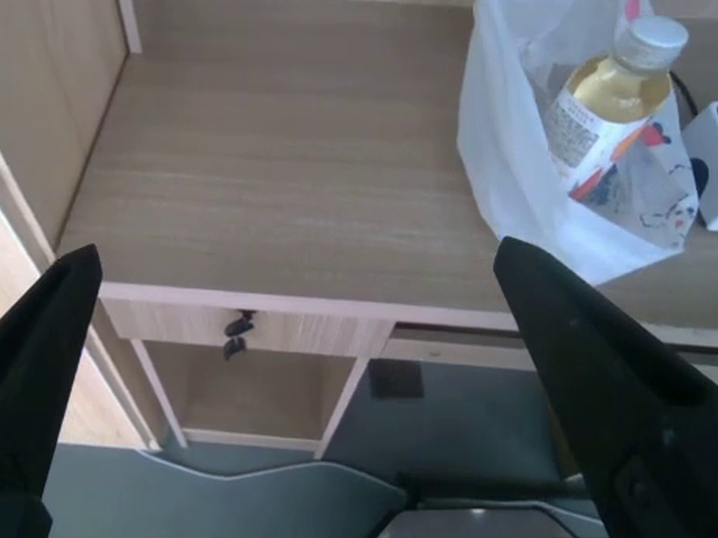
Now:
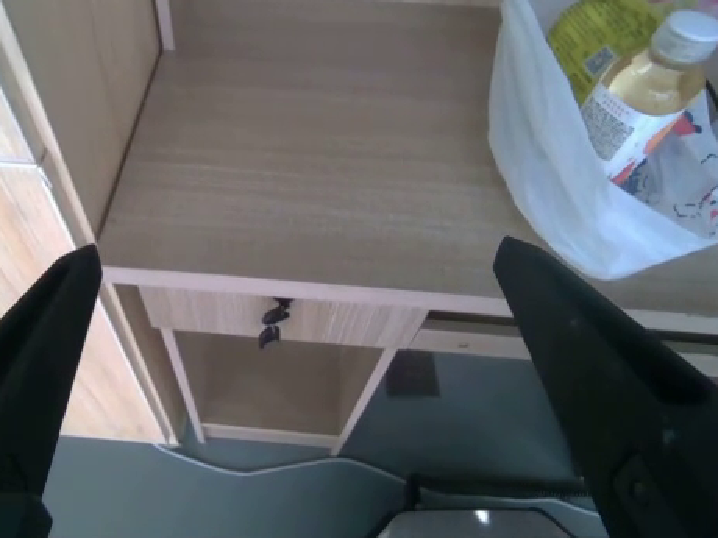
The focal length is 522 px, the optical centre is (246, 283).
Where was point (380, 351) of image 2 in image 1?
[352, 360]
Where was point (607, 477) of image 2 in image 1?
on the gripper
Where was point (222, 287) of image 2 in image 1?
[182, 300]
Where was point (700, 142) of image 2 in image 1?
[668, 153]
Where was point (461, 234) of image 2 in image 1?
[427, 243]
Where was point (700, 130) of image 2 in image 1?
[669, 140]
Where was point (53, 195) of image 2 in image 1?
[1, 208]
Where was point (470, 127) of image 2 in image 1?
[441, 131]
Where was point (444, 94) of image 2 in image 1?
[415, 97]
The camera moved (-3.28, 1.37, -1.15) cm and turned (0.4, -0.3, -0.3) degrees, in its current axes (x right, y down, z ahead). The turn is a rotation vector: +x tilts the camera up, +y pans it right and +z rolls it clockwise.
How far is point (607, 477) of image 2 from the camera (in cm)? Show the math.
Same point in image 1: it moves with the camera, so can't triangulate
Depth by eye ≈ 9.0 cm
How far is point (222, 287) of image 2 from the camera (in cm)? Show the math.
Same point in image 1: (182, 300)
Lens distortion: small
With the camera's turn undone = (182, 300) rotated by (-0.4, 0.3, 0.3) degrees = (185, 303)
Shift in x = 185 - 222 = -37 px
Pixels from centre = 185 - 246 = -61 px
Depth = (focal length × move right - pixels from centre × move ahead) / shift = (522 × (-3.28) - (-61) × (-1.15)) / (-37) = (-1712.16 - 70.15) / (-37) = -1782.31 / (-37) = 48.2 cm
